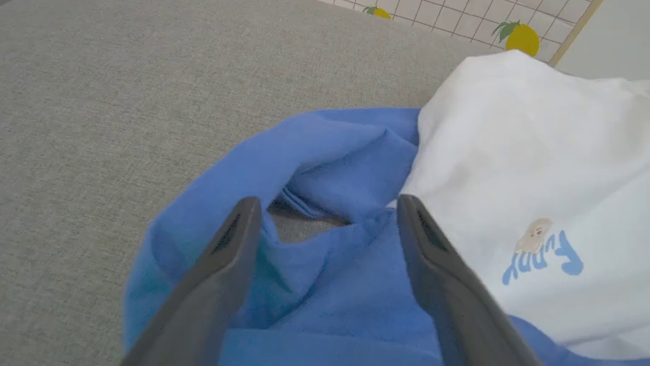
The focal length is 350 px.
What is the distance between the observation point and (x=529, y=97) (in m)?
0.21

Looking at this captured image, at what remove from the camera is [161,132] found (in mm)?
196

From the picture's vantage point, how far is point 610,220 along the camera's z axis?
18.9cm

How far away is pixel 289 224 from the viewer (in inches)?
6.83

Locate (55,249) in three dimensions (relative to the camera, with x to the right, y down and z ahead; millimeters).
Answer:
(-116, 29, 144)

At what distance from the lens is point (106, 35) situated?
0.841ft

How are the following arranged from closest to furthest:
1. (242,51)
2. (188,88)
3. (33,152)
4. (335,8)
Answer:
(33,152), (188,88), (242,51), (335,8)

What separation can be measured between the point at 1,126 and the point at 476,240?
25.5cm

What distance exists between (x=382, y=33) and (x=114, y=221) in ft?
0.94

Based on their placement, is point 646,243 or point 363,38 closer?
point 646,243

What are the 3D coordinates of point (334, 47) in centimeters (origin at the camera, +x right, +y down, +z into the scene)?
(0.7, -11.4, 29.4)

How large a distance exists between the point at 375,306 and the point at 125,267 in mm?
105

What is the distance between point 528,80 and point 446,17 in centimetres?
69.1

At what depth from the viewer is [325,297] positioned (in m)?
0.14

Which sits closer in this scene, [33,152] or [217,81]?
[33,152]

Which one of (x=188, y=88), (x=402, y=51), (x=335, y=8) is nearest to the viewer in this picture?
(x=188, y=88)

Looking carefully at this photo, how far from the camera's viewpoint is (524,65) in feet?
0.76

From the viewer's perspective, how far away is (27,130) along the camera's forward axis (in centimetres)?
18.2

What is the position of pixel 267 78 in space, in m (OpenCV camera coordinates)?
(-0.041, -0.074, 0.246)

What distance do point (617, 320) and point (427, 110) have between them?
5.66 inches

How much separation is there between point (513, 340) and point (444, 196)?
0.10m

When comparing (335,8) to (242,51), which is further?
(335,8)

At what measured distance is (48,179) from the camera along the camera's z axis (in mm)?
165
